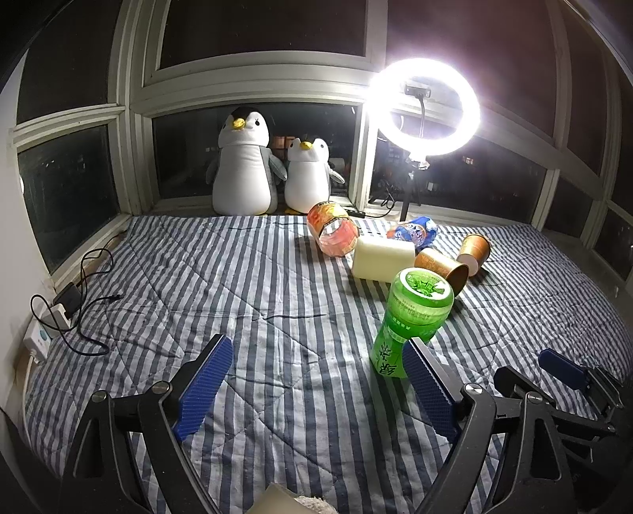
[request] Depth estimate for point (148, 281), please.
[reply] Maybe 36.6 cm.
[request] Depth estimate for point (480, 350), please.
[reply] Maybe 28.8 cm.
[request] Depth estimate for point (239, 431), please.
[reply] Maybe 19.5 cm.
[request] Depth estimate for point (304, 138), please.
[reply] Maybe 54.9 cm.
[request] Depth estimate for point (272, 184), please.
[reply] Maybe 60.6 cm.
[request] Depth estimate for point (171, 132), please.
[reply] Maybe 57.3 cm.
